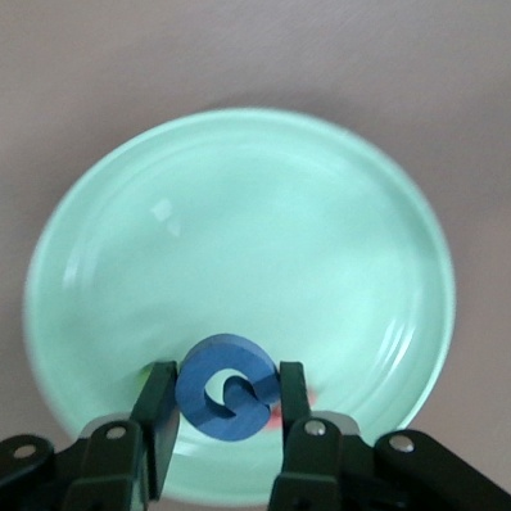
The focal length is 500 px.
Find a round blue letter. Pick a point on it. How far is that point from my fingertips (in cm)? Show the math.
Where the fingertips would meet: at (227, 388), depth ≈ 16.4 cm
Round blue letter: at (226, 385), depth ≈ 14.6 cm
Forward = object depth - fingertip depth = 14.6 - 16.4 = -1.8 cm
Right of the fingertips ≈ 0.1 cm
Down from the fingertips ≈ -0.7 cm
Straight-line distance = √(forward² + right² + down²) = √((-1.8)² + 0.1² + (-0.7)²) = 1.9 cm
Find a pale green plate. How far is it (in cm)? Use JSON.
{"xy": [231, 231], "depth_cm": 24.1}
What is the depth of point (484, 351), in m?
0.27
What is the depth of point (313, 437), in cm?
11.3
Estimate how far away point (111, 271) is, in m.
0.24
